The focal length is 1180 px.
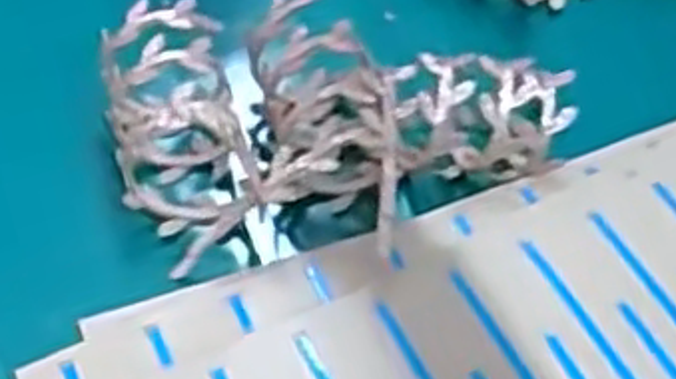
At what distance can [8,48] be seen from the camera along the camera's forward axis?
74.6 centimetres

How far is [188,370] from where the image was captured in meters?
0.590

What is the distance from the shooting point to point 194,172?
0.698 m

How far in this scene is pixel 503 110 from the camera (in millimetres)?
670

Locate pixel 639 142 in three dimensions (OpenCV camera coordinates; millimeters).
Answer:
(181, -28, 710)

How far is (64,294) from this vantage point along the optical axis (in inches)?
25.47

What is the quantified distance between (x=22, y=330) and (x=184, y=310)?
0.291ft

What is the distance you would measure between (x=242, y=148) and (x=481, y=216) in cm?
14.7

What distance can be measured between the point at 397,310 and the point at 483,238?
73mm

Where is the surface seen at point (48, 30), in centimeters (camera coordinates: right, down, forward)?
(-18.8, -10.3, 75.5)

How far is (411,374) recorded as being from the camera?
595mm

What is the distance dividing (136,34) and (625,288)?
0.307 m

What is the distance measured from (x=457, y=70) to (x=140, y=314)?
0.738 feet

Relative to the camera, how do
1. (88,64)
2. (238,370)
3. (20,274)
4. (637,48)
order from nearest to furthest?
(238,370)
(20,274)
(88,64)
(637,48)

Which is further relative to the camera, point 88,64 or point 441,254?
point 88,64

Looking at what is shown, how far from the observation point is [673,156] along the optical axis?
0.695 meters

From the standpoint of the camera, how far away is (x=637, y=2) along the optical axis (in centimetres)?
82.2

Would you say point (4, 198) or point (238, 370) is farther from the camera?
point (4, 198)

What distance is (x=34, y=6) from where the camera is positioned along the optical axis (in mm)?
770

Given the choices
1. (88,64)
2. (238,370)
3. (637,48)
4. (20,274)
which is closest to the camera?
(238,370)

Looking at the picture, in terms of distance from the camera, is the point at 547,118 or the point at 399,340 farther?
the point at 547,118

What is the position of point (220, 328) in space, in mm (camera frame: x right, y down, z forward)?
(-61, 71, 609)

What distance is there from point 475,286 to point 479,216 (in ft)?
0.171
